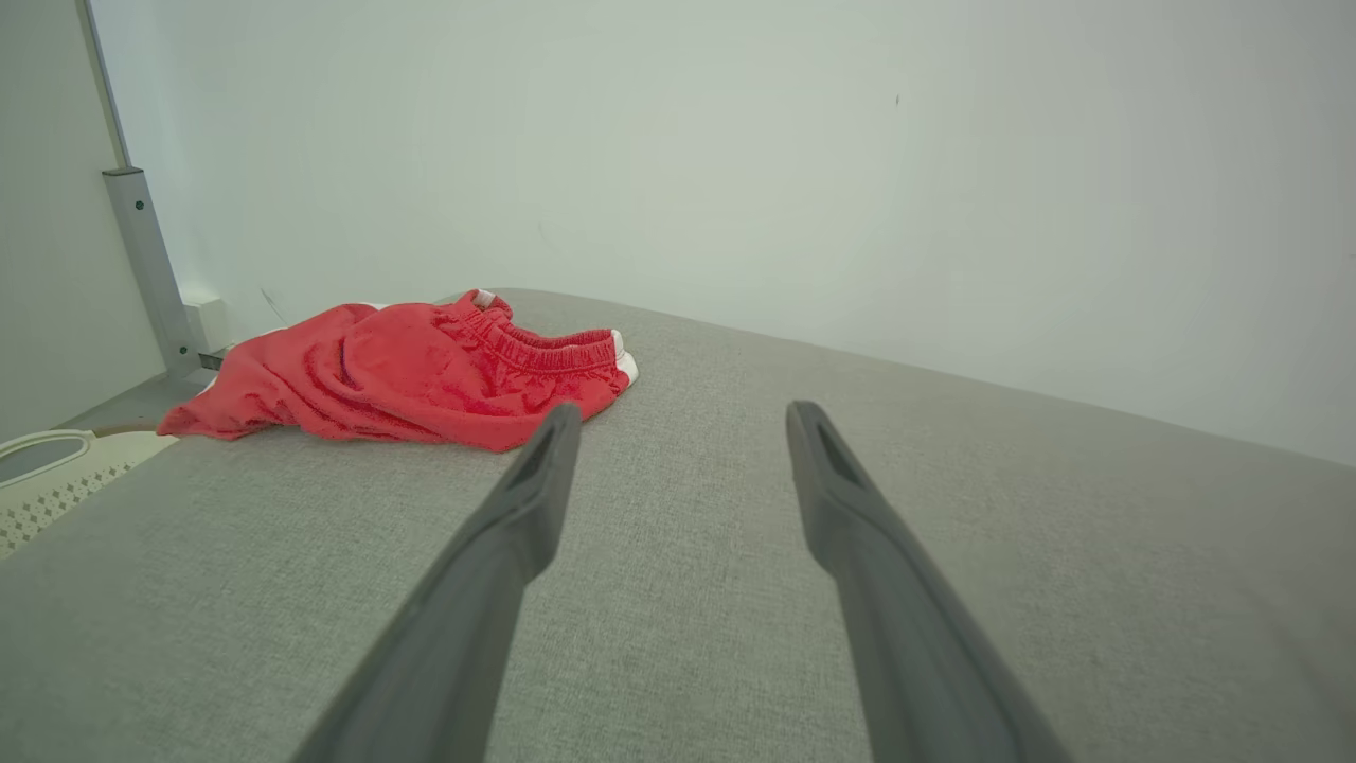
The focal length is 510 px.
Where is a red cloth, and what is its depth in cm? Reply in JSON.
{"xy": [407, 372], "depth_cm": 31.0}
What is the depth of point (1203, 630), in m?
0.249
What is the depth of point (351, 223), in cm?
73.0
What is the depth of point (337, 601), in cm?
21.3
